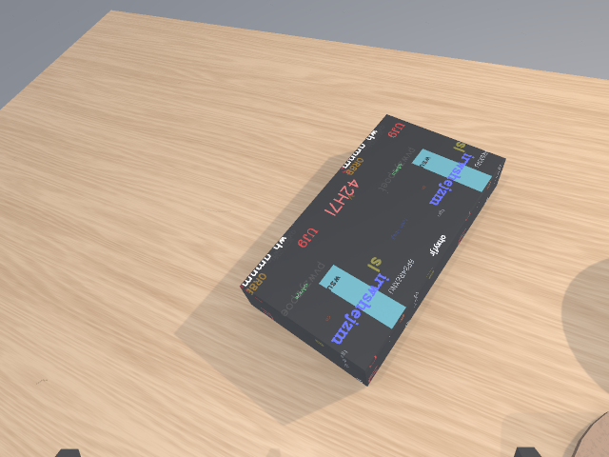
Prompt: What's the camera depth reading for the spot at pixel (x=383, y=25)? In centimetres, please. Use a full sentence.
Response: The camera is separated from the spot at pixel (x=383, y=25) by 138.1 centimeters.

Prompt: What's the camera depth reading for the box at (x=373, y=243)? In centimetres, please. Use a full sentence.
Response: From where the picture was taken, the box at (x=373, y=243) is about 21.8 centimeters away.

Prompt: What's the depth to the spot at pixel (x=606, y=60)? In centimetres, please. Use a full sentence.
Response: The depth of the spot at pixel (x=606, y=60) is 114.0 centimeters.

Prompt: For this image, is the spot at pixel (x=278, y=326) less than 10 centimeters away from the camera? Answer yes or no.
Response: No.

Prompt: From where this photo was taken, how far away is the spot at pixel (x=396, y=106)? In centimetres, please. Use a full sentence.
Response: The spot at pixel (x=396, y=106) lies at roughly 30.7 centimeters from the camera.

